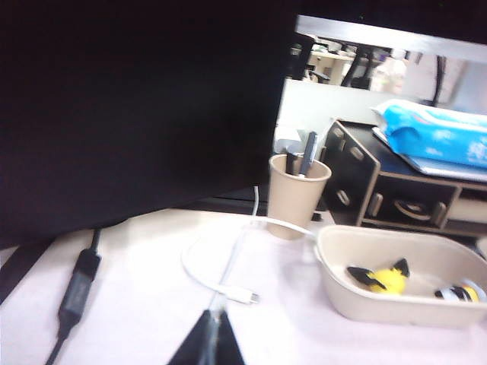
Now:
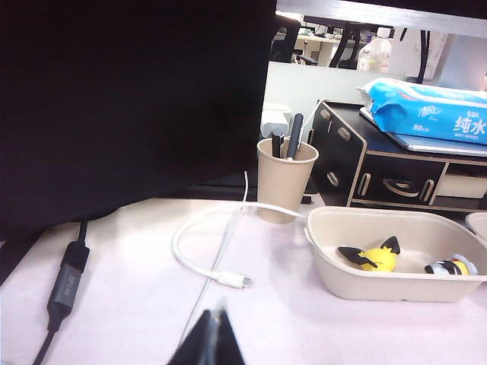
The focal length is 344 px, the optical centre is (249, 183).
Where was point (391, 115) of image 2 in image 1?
[405, 137]
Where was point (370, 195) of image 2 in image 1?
[382, 215]
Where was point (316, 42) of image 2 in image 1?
[329, 58]
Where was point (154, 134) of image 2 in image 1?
[171, 147]
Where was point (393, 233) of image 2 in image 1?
[404, 255]
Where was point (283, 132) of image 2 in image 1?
[296, 149]
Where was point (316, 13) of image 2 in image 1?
[335, 35]
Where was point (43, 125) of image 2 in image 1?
[65, 135]
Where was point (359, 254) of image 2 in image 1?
[368, 275]
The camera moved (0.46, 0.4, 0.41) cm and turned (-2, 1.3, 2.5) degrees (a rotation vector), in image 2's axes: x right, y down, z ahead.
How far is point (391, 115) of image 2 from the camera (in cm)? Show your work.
In image 1: (405, 137)
Lens distortion: small
With the camera's turn undone = (405, 137) rotated by (2, -1.3, -2.5) degrees = (394, 119)
Parallax in y = 119 − 115 = 4 px, too small to triangulate
Estimated depth ≈ 42.8 cm
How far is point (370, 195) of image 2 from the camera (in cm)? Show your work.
In image 1: (382, 215)
Lens distortion: small
With the camera's turn undone = (382, 215) rotated by (2, -1.3, -2.5) degrees = (374, 197)
Parallax in x = 374 − 370 = 4 px, too small to triangulate
Estimated depth ≈ 42.5 cm
